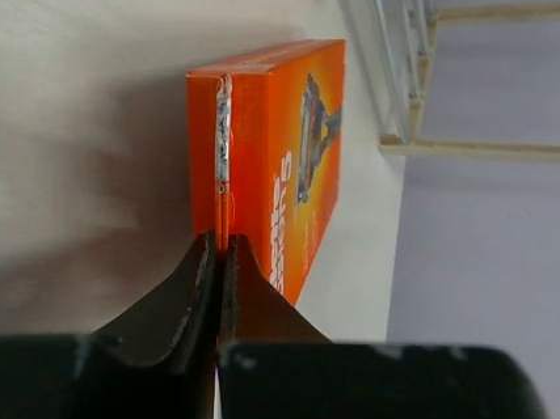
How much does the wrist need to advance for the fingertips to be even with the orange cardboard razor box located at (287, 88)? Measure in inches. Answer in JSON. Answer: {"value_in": 1.7}
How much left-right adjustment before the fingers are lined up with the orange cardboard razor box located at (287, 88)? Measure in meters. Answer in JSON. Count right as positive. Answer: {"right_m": 0.018}
